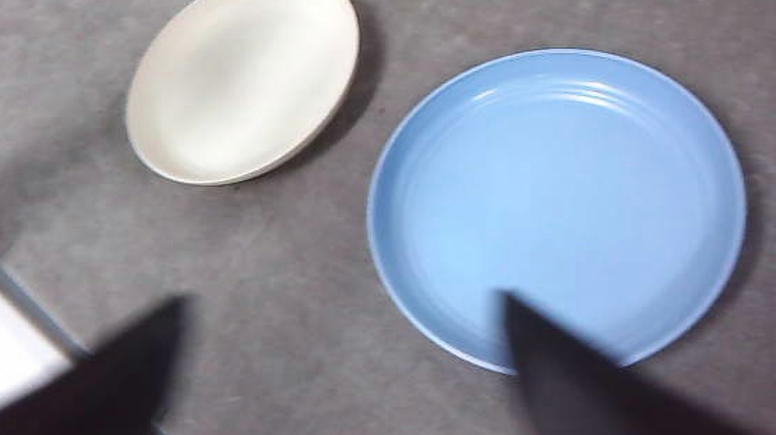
Q1. Would cropping away the left half of the photo leave the white plate near (246, 75) in it? Format: JSON
A1. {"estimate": "no"}

Q2. Is a small leftward camera yaw a good way to centre the white plate near (246, 75)? Format: JSON
A2. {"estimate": "yes"}

